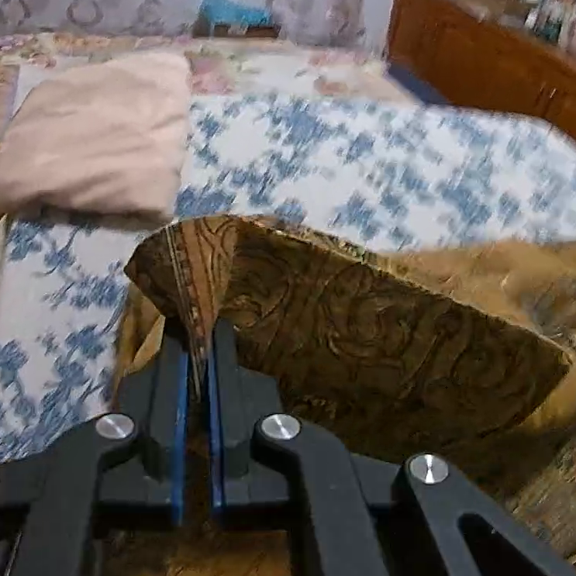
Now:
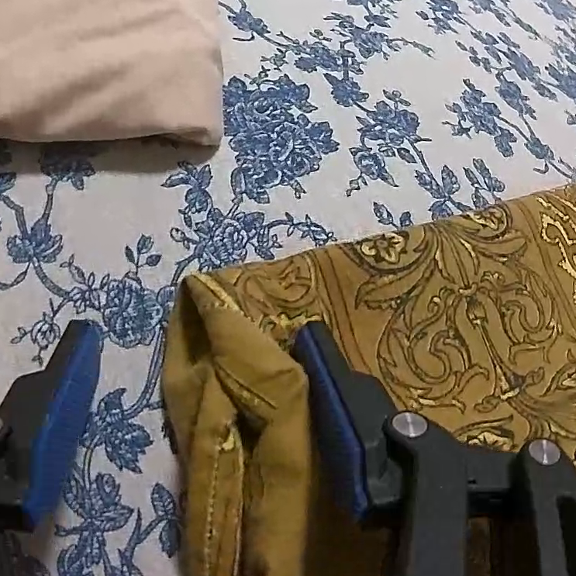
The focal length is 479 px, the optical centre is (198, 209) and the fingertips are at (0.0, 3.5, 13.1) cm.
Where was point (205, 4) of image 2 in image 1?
[175, 142]
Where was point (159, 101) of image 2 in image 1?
[138, 193]
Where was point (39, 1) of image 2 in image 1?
[73, 131]
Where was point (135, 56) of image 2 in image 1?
[127, 168]
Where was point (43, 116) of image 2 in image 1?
[72, 194]
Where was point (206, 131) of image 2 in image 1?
[162, 212]
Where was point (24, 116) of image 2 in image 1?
[61, 192]
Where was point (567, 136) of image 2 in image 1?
[432, 228]
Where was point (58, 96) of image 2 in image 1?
[81, 184]
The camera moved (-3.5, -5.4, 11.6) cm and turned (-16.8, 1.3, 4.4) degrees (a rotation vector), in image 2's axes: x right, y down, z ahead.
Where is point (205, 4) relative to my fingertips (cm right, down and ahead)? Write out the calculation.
Match in image 1: (175, 142)
Lens distortion: significant, but it mostly cancels in the depth
Without the rotation = (175, 142) rotated by (16.8, -1.3, -4.4) degrees = (150, -9)
Disparity in x = 150 - 205 = -55 px
Pixels from centre = 150 - 198 = -48 px
Depth = (focal length × move right - pixels from centre × move ahead) / disparity = (479 × (-3.5) - (-48) × 11.6) / (-55) = (-1676.5 - (-556.8)) / (-55) = -1119.7 / (-55) = 20.4 cm
Right of the camera ≈ 0.3 cm
Down from the camera ≈ -9.3 cm
Offset = (right, down, depth) - fingertips = (0.3, -9.3, 20.4) - (0.0, 3.5, 13.1) = (0.3, -12.8, 7.3) cm
Between the fingers? no
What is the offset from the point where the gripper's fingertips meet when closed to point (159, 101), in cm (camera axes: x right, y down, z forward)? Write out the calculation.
Match in image 1: (138, 193)
Lens distortion: small
Without the rotation = (138, 193) rotated by (16.8, -1.3, -4.4) degrees = (117, 52)
Disparity in y = 52 - 101 = -49 px
Pixels from centre = 52 - 209 = -157 px
Depth = (focal length × move down - pixels from centre × move ahead) / disparity = (479 × (-5.4) - (-157) × 11.6) / (-49) = (-2586.6 - (-1821.2)) / (-49) = -765.4 / (-49) = 15.6 cm
Right of the camera = (x - centre x) × depth / focal length = (159 - 198) × 15.6 / 479 = -1.3 cm
Down from the camera = (y - centre y) × depth / focal length = (101 - 209) × 15.6 / 479 = -3.5 cm
Offset = (right, down, depth) - fingertips = (-1.3, -3.5, 15.6) - (0.0, 3.5, 13.1) = (-1.3, -7.0, 2.5) cm
Between the fingers? no
